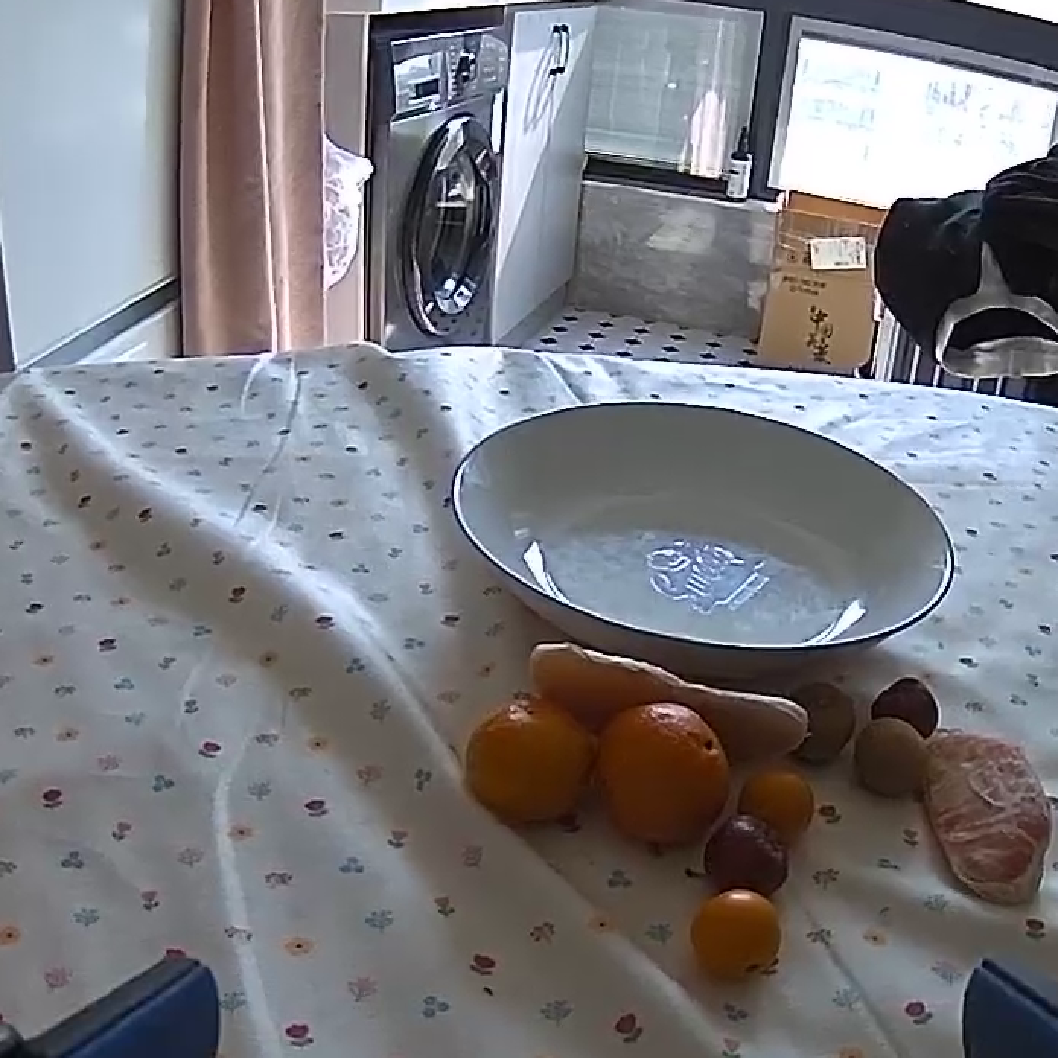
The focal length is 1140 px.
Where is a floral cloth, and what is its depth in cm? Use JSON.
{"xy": [156, 675], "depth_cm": 39.5}
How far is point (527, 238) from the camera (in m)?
2.508
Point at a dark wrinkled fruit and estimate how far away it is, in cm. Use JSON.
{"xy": [740, 860], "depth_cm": 33.0}
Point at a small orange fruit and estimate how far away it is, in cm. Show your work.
Pixel: (664, 763)
Edge pixels: (662, 704), (662, 844)
Span in the image = 844 − 704 = 140 px
Physical span ≈ 4.3 cm
Depth = focal length × physical span / span in the image = 1140 × 4.3 / 140 = 35.0 cm
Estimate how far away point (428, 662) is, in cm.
42.2
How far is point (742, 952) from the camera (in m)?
0.308
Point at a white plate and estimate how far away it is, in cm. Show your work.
Pixel: (714, 544)
Edge pixels: (457, 473), (938, 602)
Span in the image = √((938 − 457)² + (602 − 473)²) = 498 px
Physical span ≈ 20.4 cm
Depth = focal length × physical span / span in the image = 1140 × 20.4 / 498 = 46.7 cm
